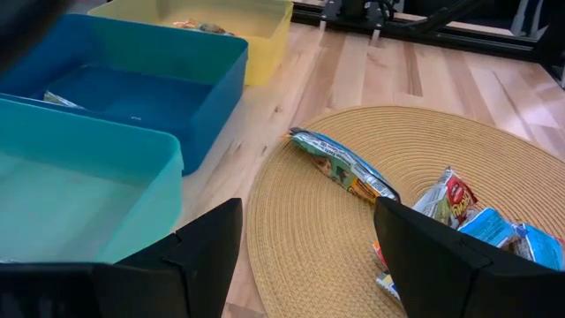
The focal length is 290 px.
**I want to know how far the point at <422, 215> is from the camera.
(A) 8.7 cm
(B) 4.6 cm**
(A) 8.7 cm

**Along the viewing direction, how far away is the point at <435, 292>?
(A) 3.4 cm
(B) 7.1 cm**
(B) 7.1 cm

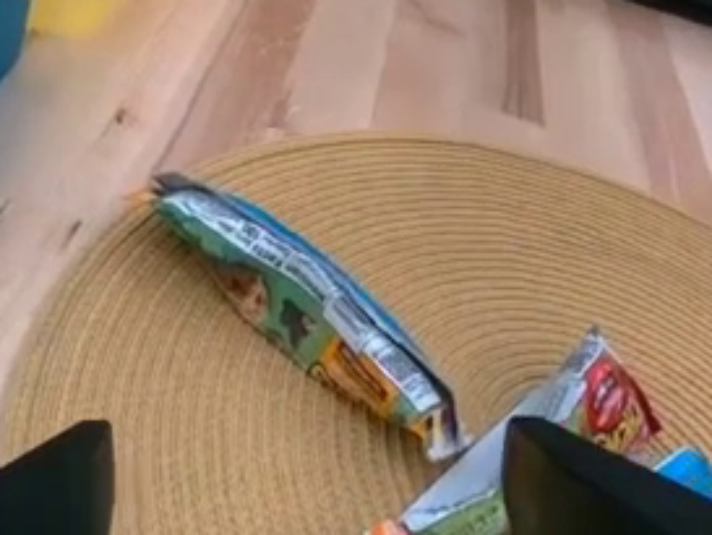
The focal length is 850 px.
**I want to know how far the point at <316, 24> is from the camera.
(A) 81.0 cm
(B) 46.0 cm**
(B) 46.0 cm

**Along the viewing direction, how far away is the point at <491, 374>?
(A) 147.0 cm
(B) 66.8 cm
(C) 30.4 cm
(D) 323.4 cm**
(C) 30.4 cm

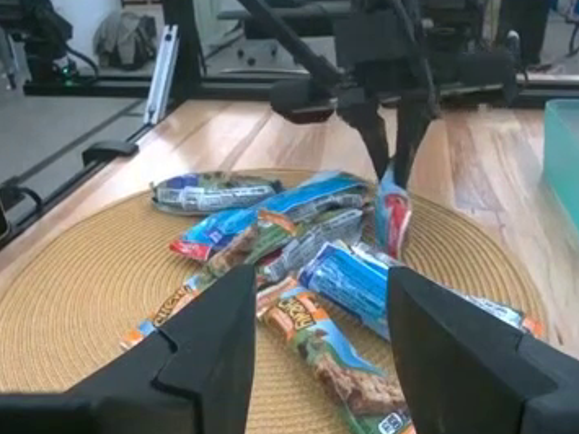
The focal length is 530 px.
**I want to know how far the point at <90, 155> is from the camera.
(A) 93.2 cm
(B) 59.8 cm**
(B) 59.8 cm

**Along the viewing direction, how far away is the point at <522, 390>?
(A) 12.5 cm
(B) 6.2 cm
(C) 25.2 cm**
(B) 6.2 cm

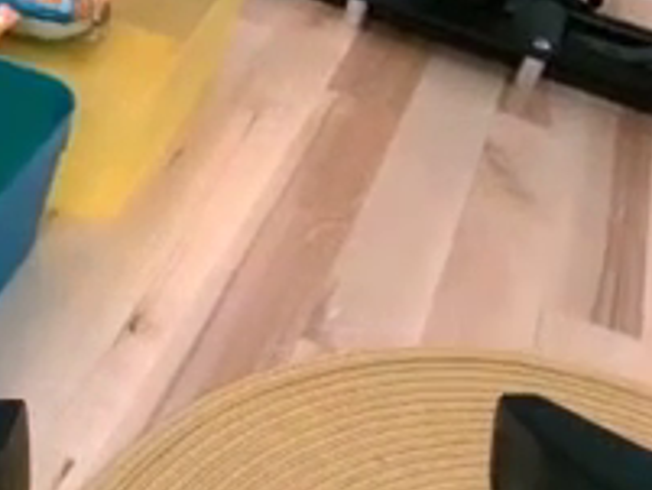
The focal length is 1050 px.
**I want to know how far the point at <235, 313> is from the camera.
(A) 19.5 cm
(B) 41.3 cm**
(B) 41.3 cm

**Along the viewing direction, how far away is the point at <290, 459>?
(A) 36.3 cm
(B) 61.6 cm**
(A) 36.3 cm

